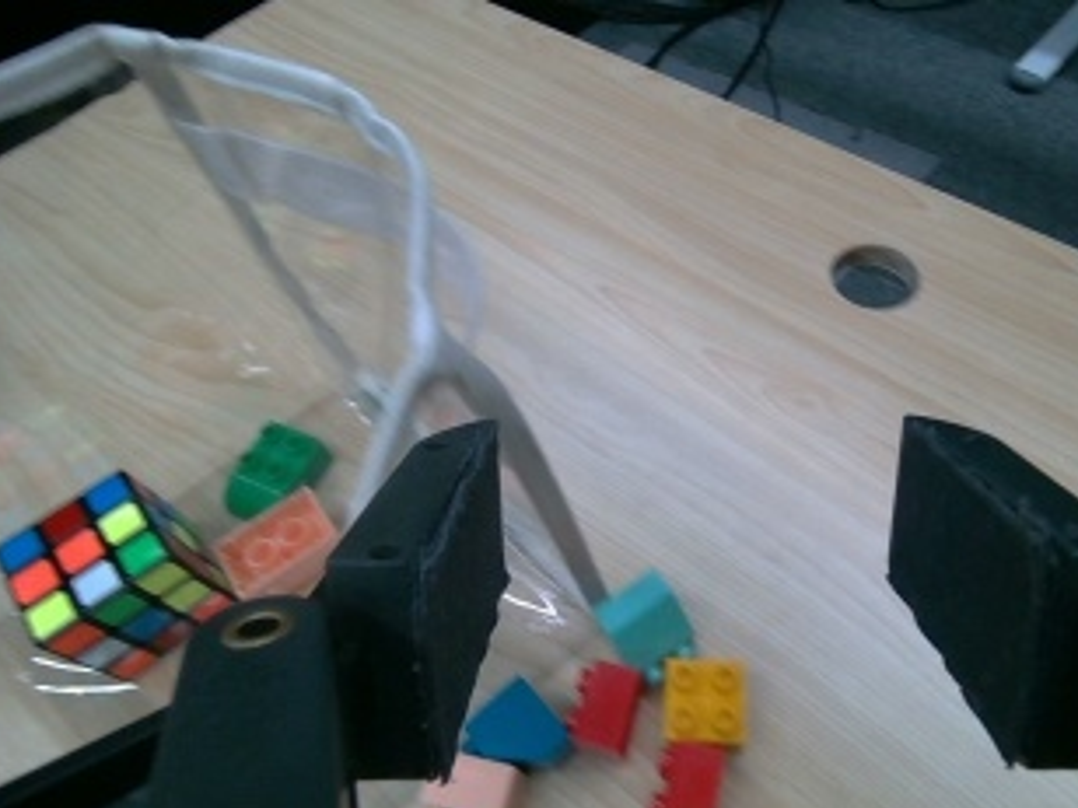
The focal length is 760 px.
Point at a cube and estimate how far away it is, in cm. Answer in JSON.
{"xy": [110, 568], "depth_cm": 30.0}
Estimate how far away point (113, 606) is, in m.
0.298
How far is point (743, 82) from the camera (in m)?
1.577
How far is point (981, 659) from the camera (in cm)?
8.0
